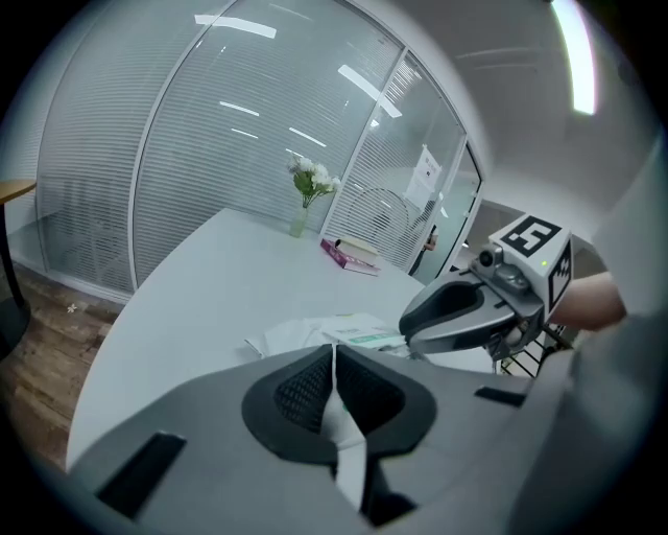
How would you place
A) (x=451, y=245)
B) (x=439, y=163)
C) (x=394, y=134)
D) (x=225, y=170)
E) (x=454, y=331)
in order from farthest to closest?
(x=451, y=245)
(x=439, y=163)
(x=394, y=134)
(x=225, y=170)
(x=454, y=331)

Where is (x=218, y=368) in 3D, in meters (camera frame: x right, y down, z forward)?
(-0.101, 0.088, 0.107)

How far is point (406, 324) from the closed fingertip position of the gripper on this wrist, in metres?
0.08

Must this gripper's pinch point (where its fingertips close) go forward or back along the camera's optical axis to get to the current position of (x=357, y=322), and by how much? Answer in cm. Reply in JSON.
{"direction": "forward", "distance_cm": 7.4}

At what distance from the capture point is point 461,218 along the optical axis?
5.971 feet

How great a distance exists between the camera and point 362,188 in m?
0.95

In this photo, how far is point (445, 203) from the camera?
4.844 ft

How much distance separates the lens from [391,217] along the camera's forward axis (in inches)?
46.14

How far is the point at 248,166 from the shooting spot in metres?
0.64

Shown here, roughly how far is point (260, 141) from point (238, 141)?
107 mm

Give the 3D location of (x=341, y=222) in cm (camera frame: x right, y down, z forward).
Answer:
(5.4, -30.3, 100.3)

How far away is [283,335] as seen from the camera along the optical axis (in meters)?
0.13

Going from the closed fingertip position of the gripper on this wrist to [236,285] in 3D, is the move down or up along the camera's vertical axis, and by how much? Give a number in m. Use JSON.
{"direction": "up", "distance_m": 0.027}

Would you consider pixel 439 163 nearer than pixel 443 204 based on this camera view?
Yes

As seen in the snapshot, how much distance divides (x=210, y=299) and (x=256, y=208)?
727 millimetres

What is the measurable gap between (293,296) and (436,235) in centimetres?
193.6

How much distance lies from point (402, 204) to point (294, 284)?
1198 mm

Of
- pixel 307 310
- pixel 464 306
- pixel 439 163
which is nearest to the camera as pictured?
pixel 464 306

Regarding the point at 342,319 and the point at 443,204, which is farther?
the point at 443,204

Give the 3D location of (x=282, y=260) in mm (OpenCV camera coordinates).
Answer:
(-125, -19, 373)

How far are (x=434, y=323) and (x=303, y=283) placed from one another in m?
0.24

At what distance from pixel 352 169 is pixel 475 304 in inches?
38.51

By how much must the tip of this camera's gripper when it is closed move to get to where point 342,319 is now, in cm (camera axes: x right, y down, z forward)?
(0.3, 0.7, 7.1)

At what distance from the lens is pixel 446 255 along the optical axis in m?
2.01

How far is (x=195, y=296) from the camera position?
0.531ft

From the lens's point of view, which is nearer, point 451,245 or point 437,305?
point 437,305

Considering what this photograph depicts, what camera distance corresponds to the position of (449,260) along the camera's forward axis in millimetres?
2037
